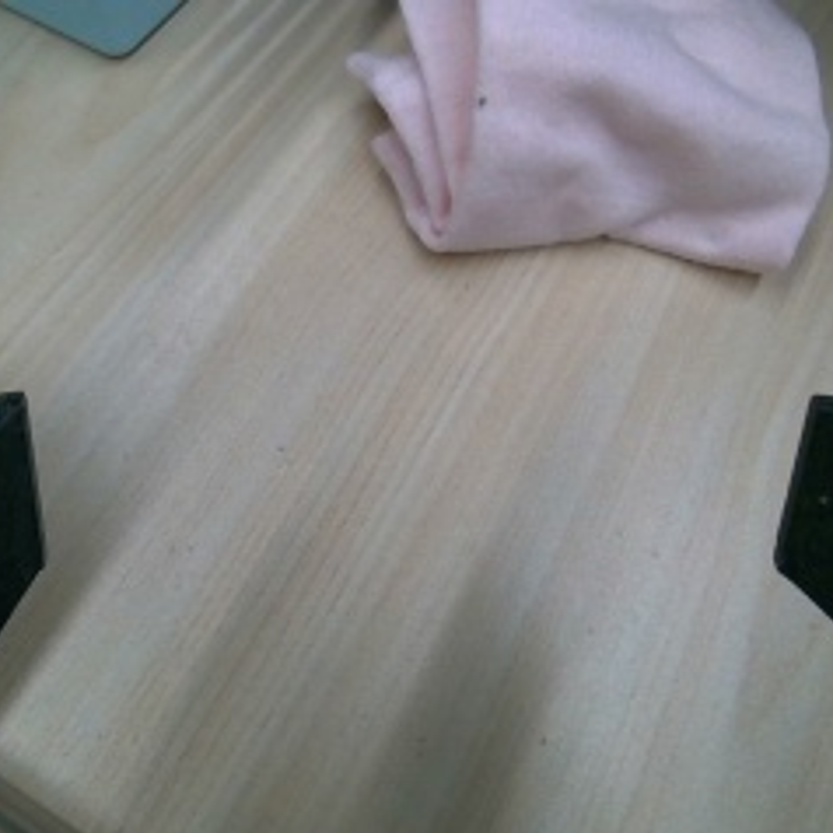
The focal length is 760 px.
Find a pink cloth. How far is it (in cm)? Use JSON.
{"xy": [614, 134], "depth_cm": 15.6}
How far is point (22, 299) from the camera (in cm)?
15.8
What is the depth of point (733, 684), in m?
0.137
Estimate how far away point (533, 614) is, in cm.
14.0
